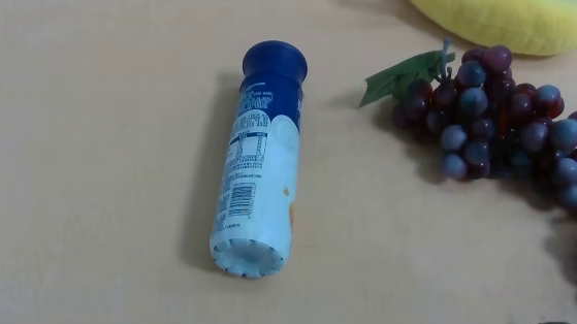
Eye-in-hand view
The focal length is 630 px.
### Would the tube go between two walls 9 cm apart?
Yes

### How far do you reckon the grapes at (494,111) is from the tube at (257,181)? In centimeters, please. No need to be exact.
Approximately 18 cm

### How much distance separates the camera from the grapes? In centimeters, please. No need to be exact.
Approximately 43 cm

